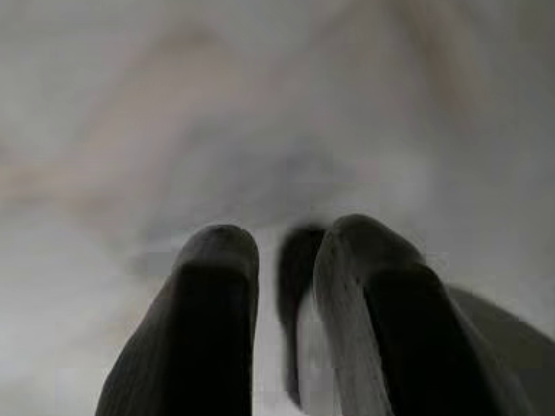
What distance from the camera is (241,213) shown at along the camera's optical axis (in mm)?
635

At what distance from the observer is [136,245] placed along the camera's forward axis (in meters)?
0.64

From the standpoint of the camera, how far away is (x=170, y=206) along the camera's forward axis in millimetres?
636

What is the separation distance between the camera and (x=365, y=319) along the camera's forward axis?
0.07 metres

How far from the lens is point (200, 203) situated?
635 mm

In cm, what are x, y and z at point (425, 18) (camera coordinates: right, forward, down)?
(15.9, 64.1, -20.5)

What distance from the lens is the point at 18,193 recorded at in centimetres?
64.6

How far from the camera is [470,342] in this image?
0.07 meters

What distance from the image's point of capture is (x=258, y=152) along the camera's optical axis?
2.066ft

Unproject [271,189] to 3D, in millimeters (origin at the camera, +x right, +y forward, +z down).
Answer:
(-7, 632, -20)

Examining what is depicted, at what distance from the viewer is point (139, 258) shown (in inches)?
25.24
